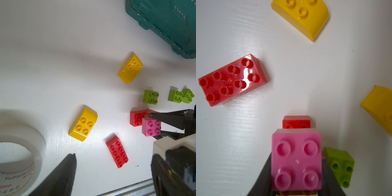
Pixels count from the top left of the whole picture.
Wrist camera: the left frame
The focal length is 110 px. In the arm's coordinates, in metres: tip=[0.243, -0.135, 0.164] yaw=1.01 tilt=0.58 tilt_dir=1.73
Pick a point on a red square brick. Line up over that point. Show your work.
Red square brick: pixel (136, 116)
Spot straight below the gripper: (84, 119)
Offset right in the image ~ 0.123 m
Offset up in the image ~ -0.009 m (as if seen from straight overhead; perspective puts the point's pixel above the landing spot)
Image right, in the arm's axes = (cos(yaw), sin(yaw)) = (cos(1.01), sin(1.01)) = (0.532, 0.847)
Image up, in the arm's axes = (-sin(yaw), cos(yaw)) = (-0.847, 0.532)
Move = offset right * image right + offset up * image up = 0.123 * (0.532, 0.847) + (-0.009) * (-0.847, 0.532) = (0.073, 0.099) m
Goal = tip + move = (0.243, -0.135) + (0.073, 0.099) = (0.316, -0.036) m
Distance to move = sqrt(0.073**2 + 0.099**2) = 0.123 m
Lined up to begin with (within 0.02 m)? 0.123 >= 0.02, so no
